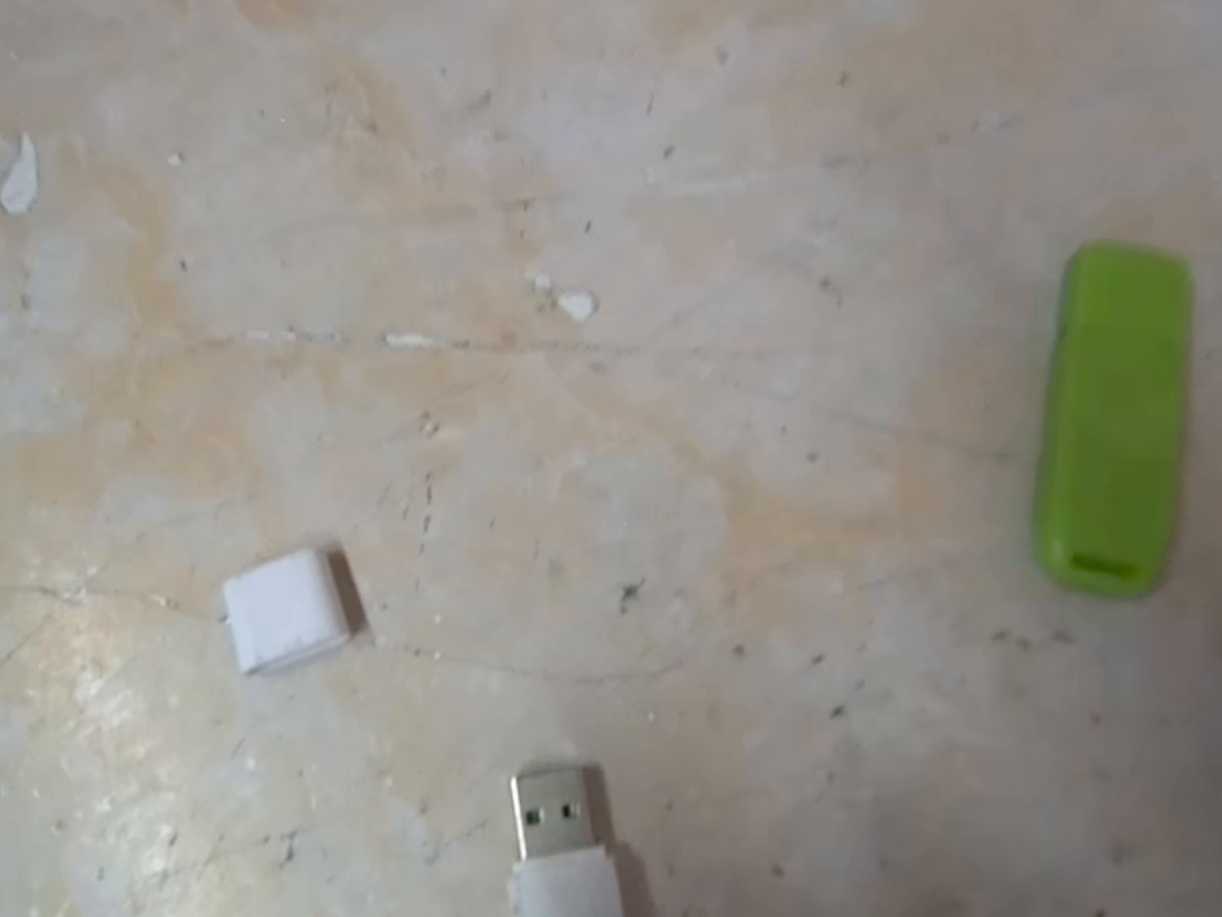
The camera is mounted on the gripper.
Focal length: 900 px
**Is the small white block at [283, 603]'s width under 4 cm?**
Yes.

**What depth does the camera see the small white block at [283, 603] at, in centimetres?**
15.6

